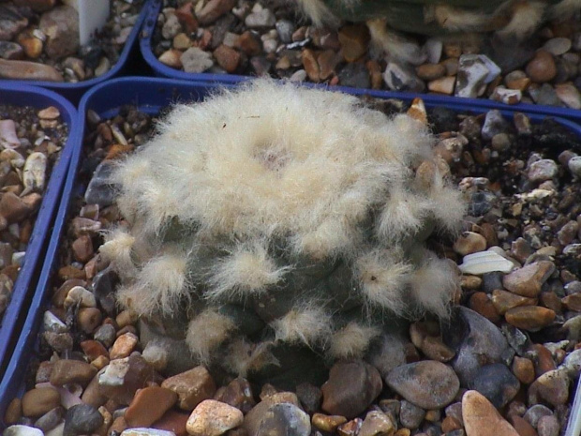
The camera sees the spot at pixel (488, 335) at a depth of 22.0 cm.
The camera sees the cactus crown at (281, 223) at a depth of 19.9 cm.
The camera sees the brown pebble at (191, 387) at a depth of 21.1 cm.
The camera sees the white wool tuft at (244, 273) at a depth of 19.7 cm.
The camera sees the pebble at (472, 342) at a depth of 21.8 cm.
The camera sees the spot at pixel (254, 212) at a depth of 20.0 cm.
